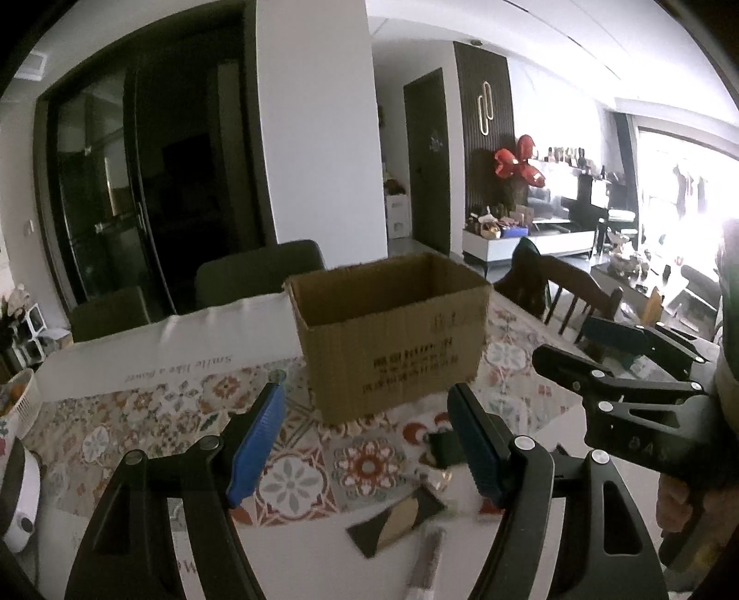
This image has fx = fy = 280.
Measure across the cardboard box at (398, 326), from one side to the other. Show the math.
Physical span ≈ 20.6 cm
Edges: (381, 260), (417, 399)
Span in the image = √((417 - 381)² + (399 - 260)²) = 144 px
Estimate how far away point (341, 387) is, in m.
0.310
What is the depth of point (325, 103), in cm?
111.7
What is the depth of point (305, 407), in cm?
37.4
